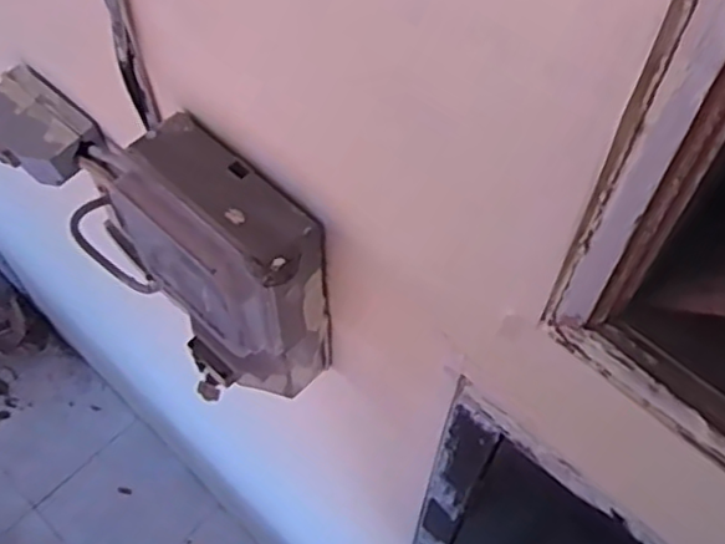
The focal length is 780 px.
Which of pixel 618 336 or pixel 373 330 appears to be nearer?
pixel 618 336

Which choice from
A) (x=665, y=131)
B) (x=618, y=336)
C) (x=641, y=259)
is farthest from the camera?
(x=618, y=336)

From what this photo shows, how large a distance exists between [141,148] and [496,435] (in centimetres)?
29.0

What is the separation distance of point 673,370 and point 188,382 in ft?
8.827

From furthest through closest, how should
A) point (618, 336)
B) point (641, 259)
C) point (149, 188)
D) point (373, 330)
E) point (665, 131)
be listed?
1. point (373, 330)
2. point (149, 188)
3. point (618, 336)
4. point (641, 259)
5. point (665, 131)

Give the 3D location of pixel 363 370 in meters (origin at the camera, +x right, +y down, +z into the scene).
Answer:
(0.004, 0.333, 2.654)

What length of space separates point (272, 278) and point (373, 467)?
220.1cm

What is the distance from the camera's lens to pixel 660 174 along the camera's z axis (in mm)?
255

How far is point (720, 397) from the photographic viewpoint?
12.63 inches

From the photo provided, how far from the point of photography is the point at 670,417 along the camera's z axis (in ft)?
1.114

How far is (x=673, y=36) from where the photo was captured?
0.719 ft

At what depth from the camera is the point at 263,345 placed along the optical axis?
52.9 centimetres

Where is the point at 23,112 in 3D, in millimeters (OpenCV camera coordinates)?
(-311, -146, 721)

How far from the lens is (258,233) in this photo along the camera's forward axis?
0.468 meters

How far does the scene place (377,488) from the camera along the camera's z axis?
254.2 cm

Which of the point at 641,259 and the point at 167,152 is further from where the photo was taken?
the point at 167,152

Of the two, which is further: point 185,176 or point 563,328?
point 185,176

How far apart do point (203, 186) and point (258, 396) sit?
234.6cm

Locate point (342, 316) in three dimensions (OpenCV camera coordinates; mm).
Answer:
(-67, 150, 2626)

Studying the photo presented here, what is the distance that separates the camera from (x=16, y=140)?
0.713 metres

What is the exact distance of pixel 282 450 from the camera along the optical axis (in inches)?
106.83

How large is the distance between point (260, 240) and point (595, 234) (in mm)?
225

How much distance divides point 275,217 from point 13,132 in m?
0.380
